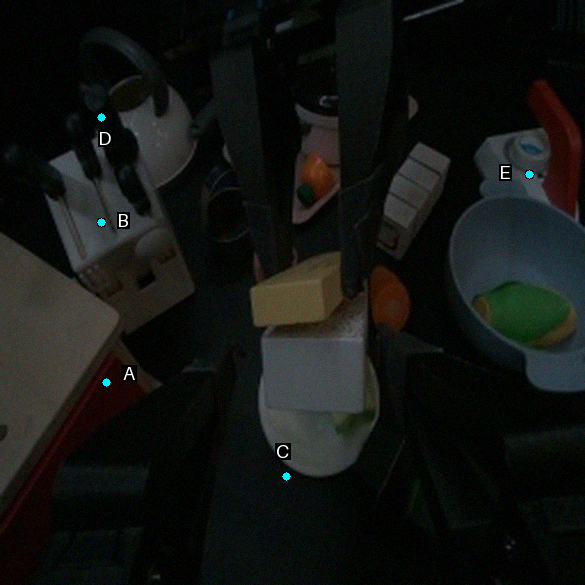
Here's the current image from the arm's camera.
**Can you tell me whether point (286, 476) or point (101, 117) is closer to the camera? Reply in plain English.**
Point (101, 117), it seems.

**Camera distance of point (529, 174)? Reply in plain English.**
I'd estimate 38.0 centimetres.

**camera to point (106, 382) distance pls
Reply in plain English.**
23.2 centimetres.

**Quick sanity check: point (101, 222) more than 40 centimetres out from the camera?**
Nope.

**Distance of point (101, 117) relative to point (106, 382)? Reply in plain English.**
Around 12.9 centimetres.

